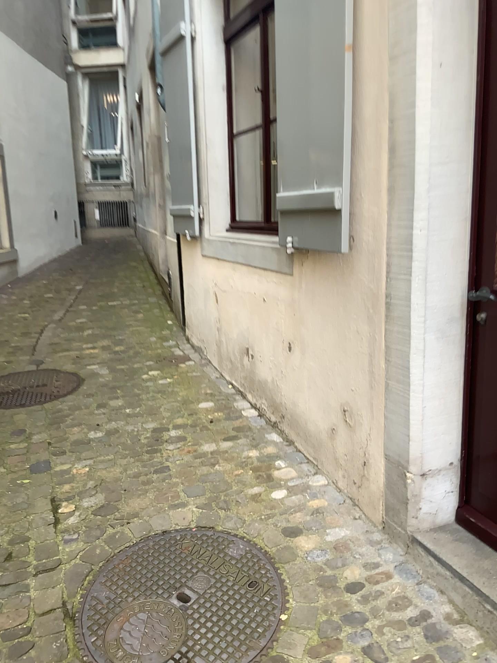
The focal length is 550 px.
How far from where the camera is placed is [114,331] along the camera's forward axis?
480cm

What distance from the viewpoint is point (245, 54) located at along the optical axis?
12.6 feet

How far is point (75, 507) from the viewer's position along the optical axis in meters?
2.38

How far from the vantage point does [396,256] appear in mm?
1862

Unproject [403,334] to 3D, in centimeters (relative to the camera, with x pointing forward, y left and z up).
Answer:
(189, -54, -3)

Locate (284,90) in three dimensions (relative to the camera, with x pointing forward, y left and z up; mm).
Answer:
(2318, -157, 981)

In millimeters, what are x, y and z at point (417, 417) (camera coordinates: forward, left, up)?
(1940, -596, -326)

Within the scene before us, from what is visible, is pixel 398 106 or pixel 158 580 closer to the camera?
pixel 398 106

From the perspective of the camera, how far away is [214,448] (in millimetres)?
2836

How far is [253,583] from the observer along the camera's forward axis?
1.95 metres

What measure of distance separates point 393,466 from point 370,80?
1385 mm

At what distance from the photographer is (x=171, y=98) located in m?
3.90

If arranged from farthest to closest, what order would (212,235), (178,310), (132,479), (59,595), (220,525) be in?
1. (178,310)
2. (212,235)
3. (132,479)
4. (220,525)
5. (59,595)

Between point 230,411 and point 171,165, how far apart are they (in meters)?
1.92

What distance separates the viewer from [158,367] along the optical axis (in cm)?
395

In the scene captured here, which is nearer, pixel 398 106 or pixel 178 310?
pixel 398 106

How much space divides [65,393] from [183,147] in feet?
6.21

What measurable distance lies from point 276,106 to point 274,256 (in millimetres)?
720

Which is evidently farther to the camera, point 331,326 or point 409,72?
point 331,326

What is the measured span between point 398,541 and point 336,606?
41 centimetres

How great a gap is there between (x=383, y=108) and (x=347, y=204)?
0.35 m

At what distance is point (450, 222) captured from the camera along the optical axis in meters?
1.83

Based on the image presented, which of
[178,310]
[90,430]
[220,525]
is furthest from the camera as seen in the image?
[178,310]
